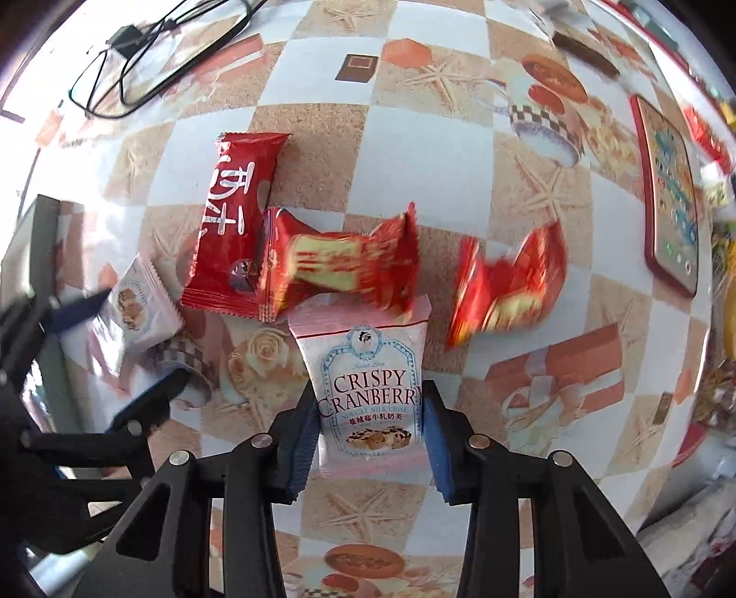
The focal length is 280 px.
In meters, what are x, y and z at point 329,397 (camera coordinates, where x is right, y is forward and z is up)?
(-0.014, 0.105, -0.031)

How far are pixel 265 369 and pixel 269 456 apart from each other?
99 millimetres

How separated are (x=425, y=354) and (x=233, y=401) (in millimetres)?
127

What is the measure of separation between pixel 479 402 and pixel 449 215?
0.11m

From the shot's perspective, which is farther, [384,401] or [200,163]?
[200,163]

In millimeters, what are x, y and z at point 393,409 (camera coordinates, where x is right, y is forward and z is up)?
(10, 108, -36)

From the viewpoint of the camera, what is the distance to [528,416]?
155mm

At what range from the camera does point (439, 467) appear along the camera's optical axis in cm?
7.7

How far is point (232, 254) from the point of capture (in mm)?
145

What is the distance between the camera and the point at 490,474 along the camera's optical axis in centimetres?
6.0

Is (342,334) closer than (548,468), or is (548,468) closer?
(548,468)

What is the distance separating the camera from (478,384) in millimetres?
156

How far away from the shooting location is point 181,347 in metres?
0.16

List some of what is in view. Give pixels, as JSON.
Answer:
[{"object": "red-framed tablet", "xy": [669, 193]}]

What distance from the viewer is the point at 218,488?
0.06 m

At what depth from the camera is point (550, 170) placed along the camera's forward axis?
0.470 ft

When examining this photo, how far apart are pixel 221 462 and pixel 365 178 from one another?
0.16 meters
